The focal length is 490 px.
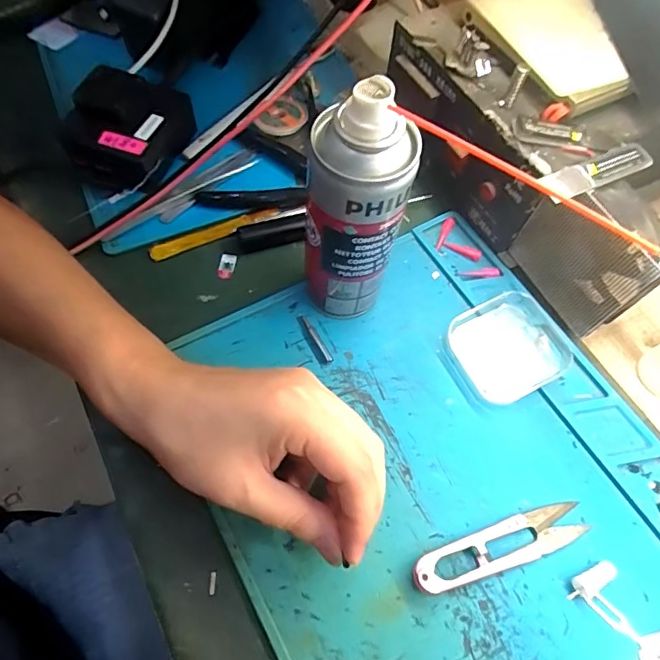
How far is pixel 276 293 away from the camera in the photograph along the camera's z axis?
330mm

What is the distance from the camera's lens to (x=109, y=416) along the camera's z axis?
24.2 cm

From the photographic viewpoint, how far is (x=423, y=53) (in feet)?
1.061

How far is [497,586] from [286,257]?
240 millimetres

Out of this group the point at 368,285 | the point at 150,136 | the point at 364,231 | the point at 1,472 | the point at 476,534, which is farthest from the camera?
the point at 1,472

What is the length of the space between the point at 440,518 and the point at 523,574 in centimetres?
5.0

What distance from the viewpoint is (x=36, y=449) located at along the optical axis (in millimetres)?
997

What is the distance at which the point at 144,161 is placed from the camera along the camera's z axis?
1.093 ft

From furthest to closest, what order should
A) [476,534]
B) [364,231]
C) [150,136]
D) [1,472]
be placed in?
[1,472] > [150,136] > [476,534] > [364,231]

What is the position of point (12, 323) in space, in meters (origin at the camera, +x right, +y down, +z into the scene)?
(-0.182, -0.004, 0.279)

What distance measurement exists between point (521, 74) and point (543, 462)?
0.746 ft

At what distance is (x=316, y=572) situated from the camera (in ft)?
0.840

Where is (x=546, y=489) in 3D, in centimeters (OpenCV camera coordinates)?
(12.5, 9.2, 28.0)

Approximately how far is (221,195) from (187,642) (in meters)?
0.281

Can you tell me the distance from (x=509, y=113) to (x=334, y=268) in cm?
14.8

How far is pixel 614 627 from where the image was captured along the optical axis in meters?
0.250

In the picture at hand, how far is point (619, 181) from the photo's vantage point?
10.76 inches

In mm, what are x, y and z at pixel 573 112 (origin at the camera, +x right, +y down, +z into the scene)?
(143, -128, 287)

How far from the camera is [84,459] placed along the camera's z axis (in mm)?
1029

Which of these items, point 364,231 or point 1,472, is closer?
point 364,231

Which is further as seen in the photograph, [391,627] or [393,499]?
[393,499]

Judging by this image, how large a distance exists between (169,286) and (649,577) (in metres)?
0.333

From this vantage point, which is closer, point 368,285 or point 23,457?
point 368,285
